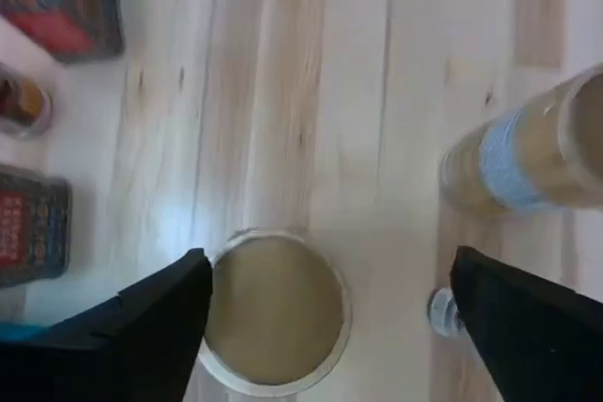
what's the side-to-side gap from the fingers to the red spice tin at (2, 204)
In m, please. 0.155 m to the left.
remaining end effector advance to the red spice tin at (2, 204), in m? Roughly 0.067 m.
